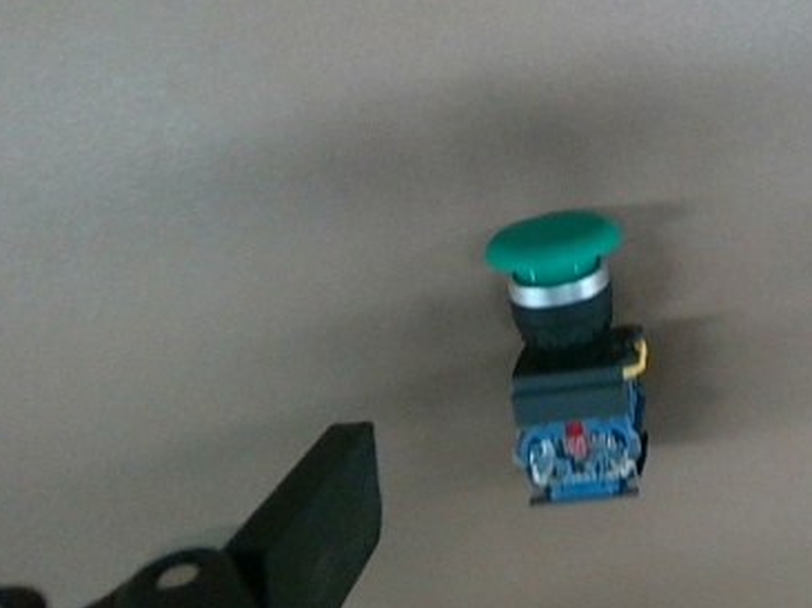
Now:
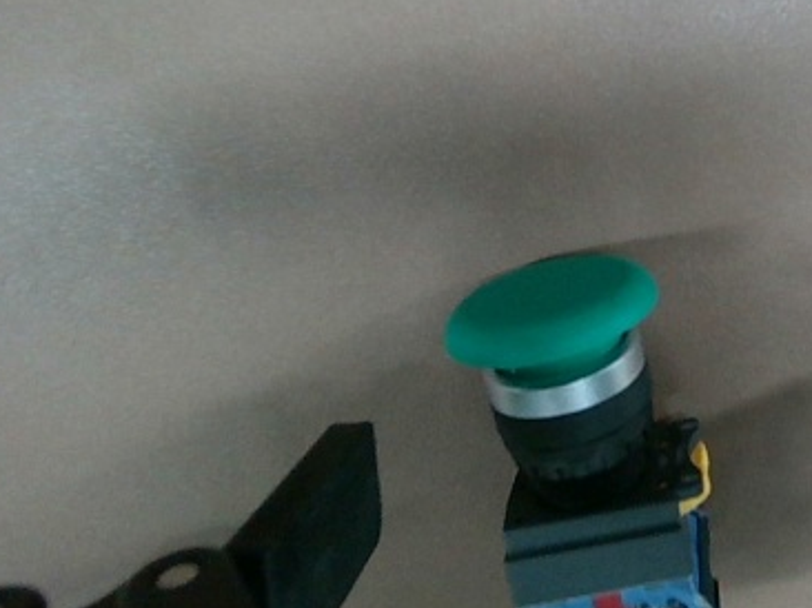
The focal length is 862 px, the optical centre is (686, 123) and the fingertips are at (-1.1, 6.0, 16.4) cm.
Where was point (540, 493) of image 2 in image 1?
[536, 356]
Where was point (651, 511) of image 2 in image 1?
[605, 372]
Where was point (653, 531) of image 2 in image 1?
[605, 385]
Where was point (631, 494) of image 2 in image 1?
[593, 361]
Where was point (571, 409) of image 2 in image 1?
[558, 303]
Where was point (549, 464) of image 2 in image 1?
[543, 337]
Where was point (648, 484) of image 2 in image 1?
[605, 357]
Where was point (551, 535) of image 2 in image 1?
[541, 383]
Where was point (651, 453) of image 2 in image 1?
[608, 341]
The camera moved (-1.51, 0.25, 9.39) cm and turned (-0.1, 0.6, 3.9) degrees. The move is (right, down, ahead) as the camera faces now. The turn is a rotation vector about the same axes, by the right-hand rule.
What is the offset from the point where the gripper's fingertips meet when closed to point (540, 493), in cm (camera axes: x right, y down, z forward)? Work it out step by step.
Match in image 1: (536, 356)
Lens distortion: small
Without the rotation = (536, 356) rotated by (0.1, -0.6, -3.9) degrees = (543, 365)
Parallax in y = 365 - 493 = -128 px
Pixels from centre = 365 - 123 = 242 px
Depth = (focal length * move down - pixels from centre * move ahead) / parallax = (862 * 0.25 - 242 * 9.39) / (-128) = (215.5 - 2272.38) / (-128) = -2056.88 / (-128) = 16.1 cm
Right of the camera = (x - centre x) * depth / focal length = (540 - 686) * 16.1 / 862 = -2.7 cm
Down from the camera = (y - centre y) * depth / focal length = (493 - 123) * 16.1 / 862 = 6.9 cm
Offset = (right, down, depth) - fingertips = (-2.7, 6.9, 16.1) - (-1.1, 6.0, 16.4) = (-1.6, 0.9, -0.3) cm
Would the fingertips close on that exact spot? yes
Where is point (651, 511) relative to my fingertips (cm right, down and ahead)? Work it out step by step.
Match in image 1: (605, 372)
Lens distortion: small
Without the rotation = (605, 372) rotated by (0.1, -0.6, -3.9) degrees = (613, 376)
Parallax in y = 376 - 511 = -135 px
Pixels from centre = 376 - 123 = 253 px
Depth = (focal length * move down - pixels from centre * move ahead) / parallax = (862 * 0.25 - 253 * 9.39) / (-135) = (215.5 - 2375.67) / (-135) = -2160.17 / (-135) = 16.0 cm
Right of the camera = (x - centre x) * depth / focal length = (651 - 686) * 16.0 / 862 = -0.6 cm
Down from the camera = (y - centre y) * depth / focal length = (511 - 123) * 16.0 / 862 = 7.2 cm
Offset = (right, down, depth) - fingertips = (-0.6, 7.2, 16.0) - (-1.1, 6.0, 16.4) = (0.5, 1.2, -0.4) cm
Would the fingertips close on that exact spot? maybe
